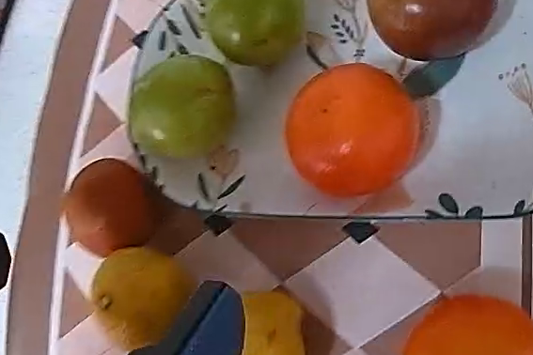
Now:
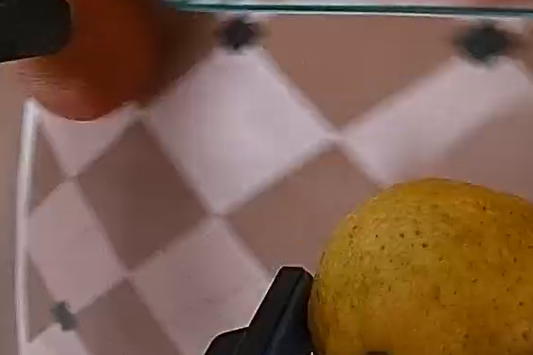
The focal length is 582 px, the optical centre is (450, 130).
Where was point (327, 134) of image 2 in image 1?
[274, 281]
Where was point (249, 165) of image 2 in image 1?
hidden
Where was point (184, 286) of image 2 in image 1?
out of view
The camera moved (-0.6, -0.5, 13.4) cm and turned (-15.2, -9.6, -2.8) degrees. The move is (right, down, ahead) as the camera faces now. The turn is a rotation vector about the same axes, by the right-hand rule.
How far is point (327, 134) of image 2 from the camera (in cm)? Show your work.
In image 1: (274, 281)
Lens distortion: too large to triangulate
Depth: about 16.3 cm
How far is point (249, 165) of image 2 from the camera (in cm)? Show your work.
In image 1: hidden, so can't triangulate
Depth: about 17.0 cm
